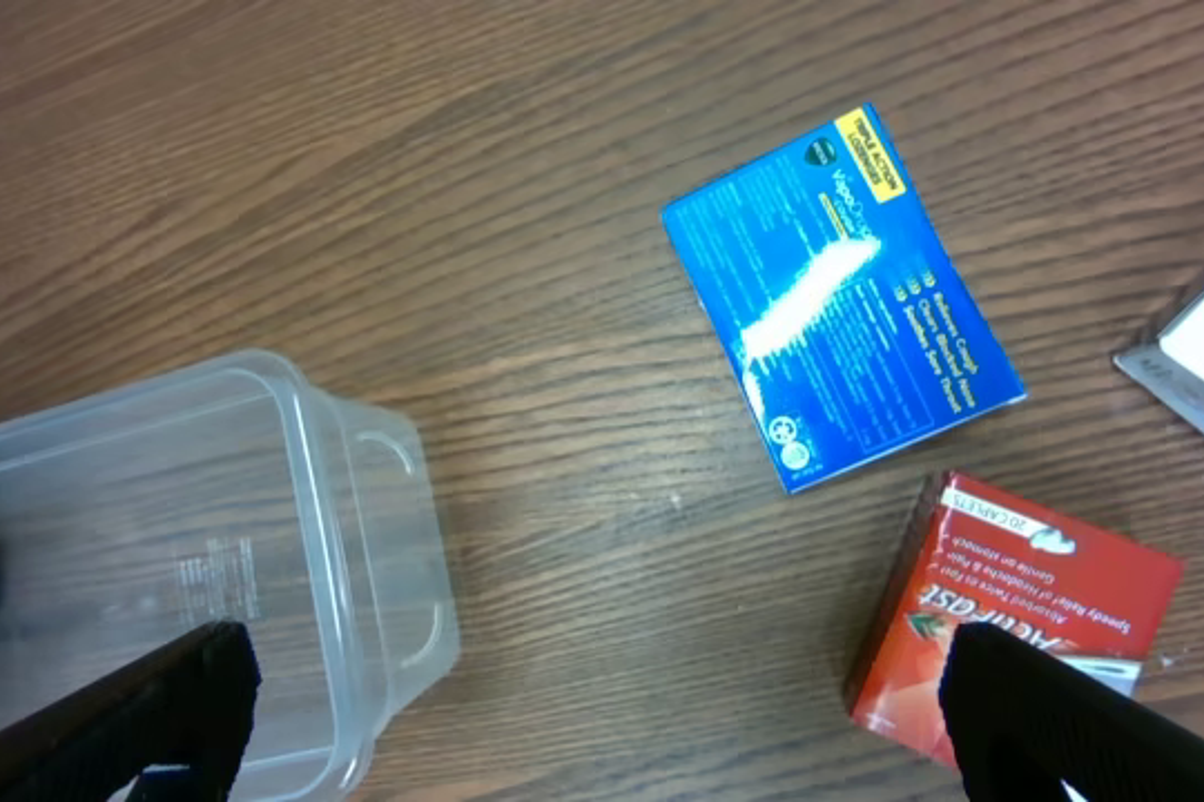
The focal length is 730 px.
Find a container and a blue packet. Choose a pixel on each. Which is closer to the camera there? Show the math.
Container: pixel (206, 497), depth ≈ 33.0 cm
Blue packet: pixel (870, 364), depth ≈ 24.0 cm
Depths: 24.0 < 33.0
Closer to the camera: blue packet
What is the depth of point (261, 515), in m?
0.322
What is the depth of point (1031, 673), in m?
0.077
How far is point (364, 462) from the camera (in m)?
0.255
